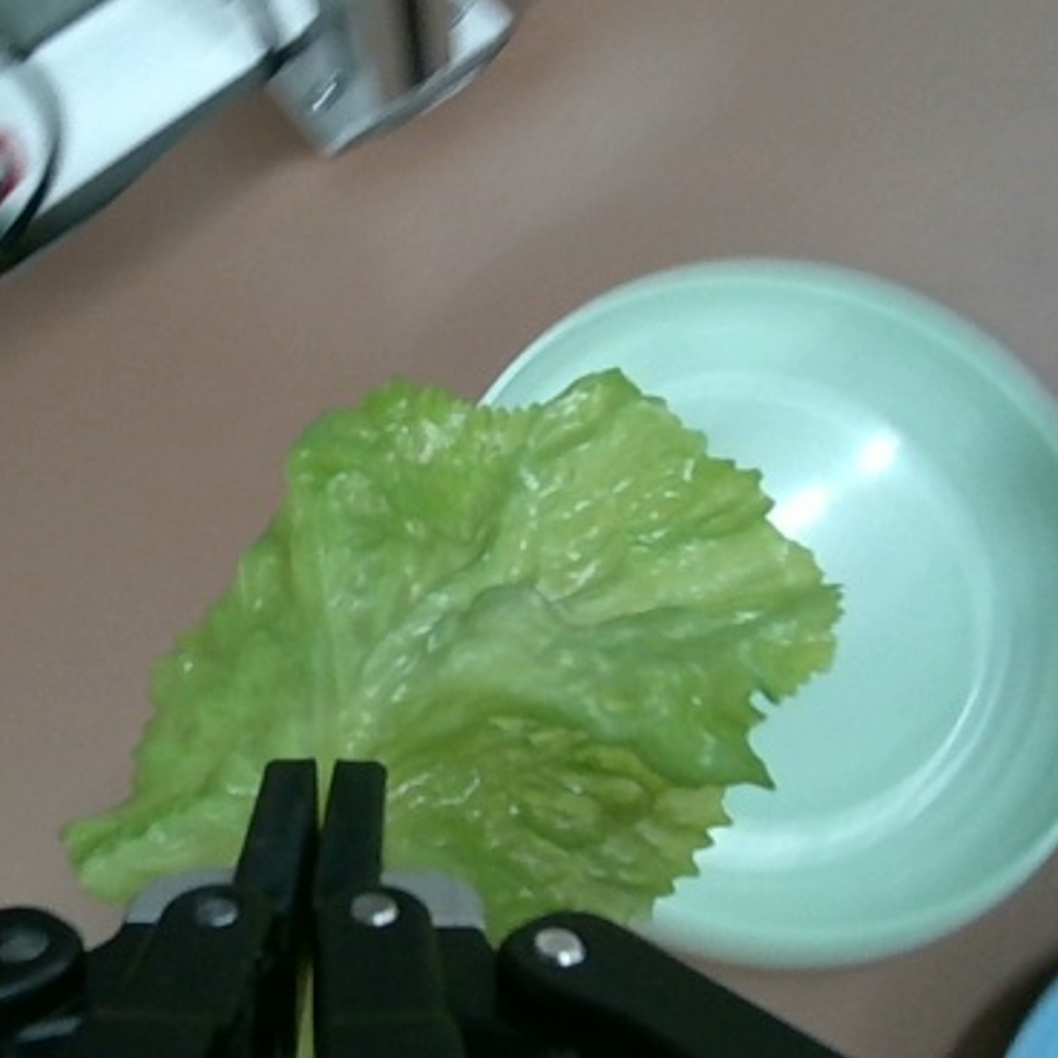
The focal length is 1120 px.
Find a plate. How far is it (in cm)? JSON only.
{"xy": [987, 605], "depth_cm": 32.1}
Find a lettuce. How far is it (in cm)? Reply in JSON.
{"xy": [510, 639], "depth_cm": 17.6}
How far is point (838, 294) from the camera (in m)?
0.34
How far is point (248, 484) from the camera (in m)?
0.37
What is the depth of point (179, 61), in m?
0.42
